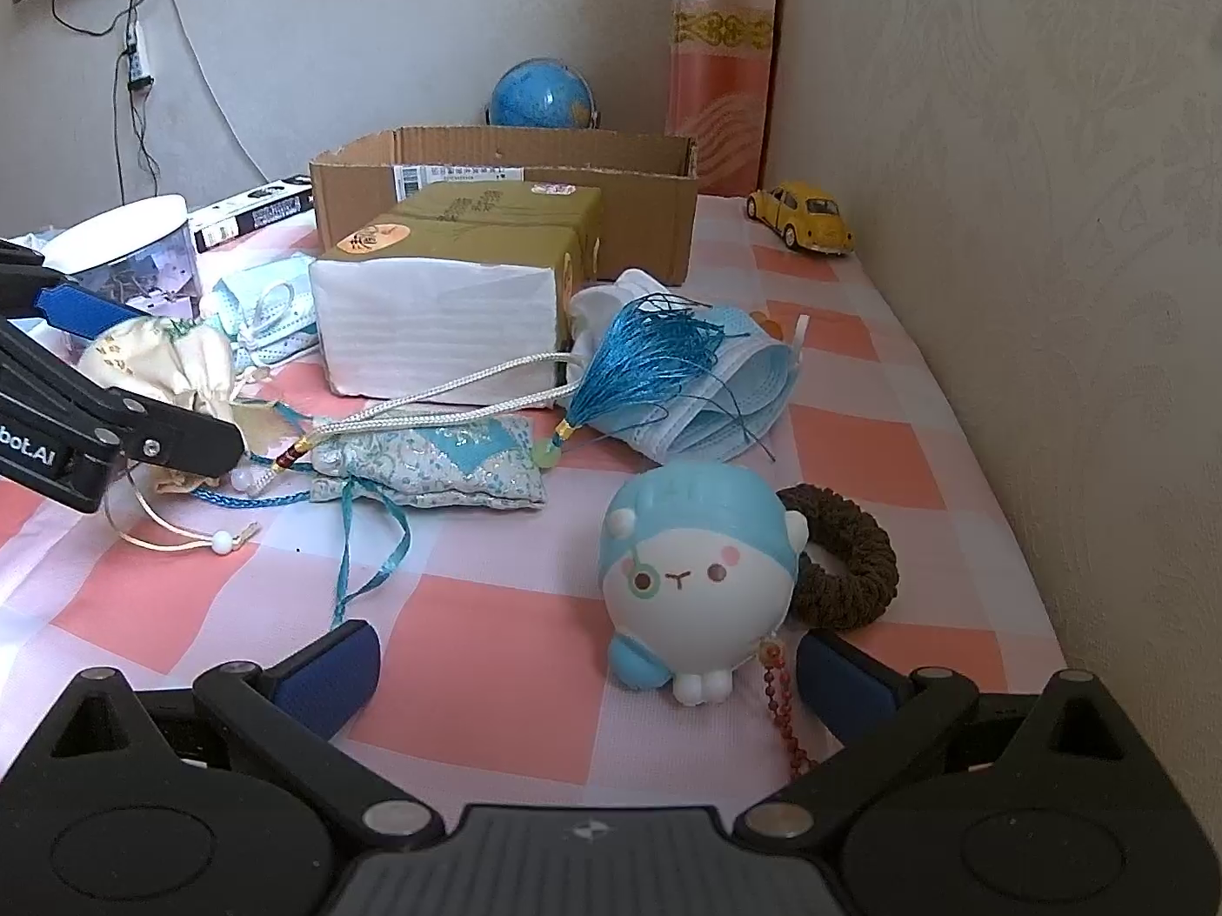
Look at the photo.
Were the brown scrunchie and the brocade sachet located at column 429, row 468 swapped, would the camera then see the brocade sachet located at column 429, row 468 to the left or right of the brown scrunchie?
right
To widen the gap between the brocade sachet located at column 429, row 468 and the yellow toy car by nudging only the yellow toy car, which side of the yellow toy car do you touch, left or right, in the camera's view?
left
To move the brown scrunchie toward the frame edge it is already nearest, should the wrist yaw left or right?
left
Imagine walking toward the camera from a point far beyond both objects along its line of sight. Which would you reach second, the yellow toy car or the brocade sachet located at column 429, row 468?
the brocade sachet
